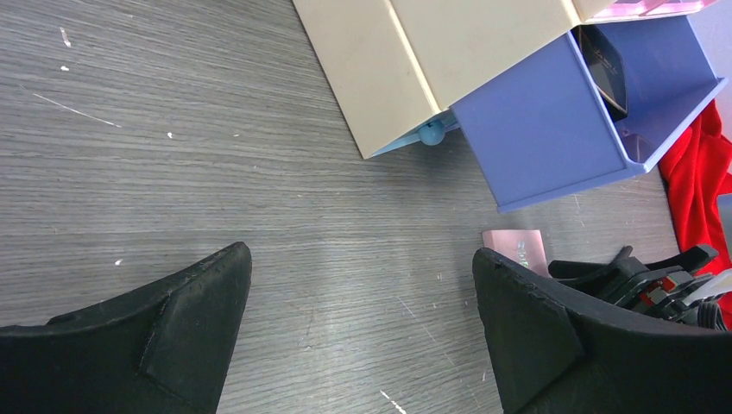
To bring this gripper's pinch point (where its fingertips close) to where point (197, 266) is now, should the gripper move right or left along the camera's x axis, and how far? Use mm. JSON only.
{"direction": "left", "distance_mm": 49}

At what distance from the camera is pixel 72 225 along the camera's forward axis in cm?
17.1

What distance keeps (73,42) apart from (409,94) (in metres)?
0.179

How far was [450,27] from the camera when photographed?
187 millimetres

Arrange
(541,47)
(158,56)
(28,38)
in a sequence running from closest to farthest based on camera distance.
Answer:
1. (541,47)
2. (28,38)
3. (158,56)

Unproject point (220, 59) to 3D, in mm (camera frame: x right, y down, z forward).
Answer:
(-91, -94, 232)

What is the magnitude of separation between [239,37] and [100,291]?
17.2cm

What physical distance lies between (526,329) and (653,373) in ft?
0.143

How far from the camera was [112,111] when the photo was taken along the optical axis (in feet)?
0.628

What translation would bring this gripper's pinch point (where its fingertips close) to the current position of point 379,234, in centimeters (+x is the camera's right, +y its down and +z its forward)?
(1.2, 0.0, 11.7)

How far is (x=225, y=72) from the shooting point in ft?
0.761

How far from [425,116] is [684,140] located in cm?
61.8

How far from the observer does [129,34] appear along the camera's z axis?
0.205 meters

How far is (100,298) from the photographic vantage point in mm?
170

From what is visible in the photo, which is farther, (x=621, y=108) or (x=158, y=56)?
(x=621, y=108)

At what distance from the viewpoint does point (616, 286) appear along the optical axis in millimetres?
206

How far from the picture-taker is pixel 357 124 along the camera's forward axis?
0.264m

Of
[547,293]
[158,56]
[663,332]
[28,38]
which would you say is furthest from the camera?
[158,56]

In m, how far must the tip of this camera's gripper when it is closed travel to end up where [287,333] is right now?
0.093

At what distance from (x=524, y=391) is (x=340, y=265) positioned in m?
0.155

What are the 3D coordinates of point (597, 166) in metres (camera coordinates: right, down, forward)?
(0.102, -0.019, 0.163)

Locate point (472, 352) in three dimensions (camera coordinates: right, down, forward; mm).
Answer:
(83, 111, 288)

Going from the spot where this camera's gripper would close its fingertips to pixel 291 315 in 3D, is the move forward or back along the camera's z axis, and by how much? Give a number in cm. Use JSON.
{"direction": "forward", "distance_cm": 6.8}

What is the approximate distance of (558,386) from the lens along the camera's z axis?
83mm

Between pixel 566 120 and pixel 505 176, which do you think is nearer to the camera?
pixel 566 120

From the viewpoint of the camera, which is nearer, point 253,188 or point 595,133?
point 595,133

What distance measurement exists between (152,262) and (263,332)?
6.9 centimetres
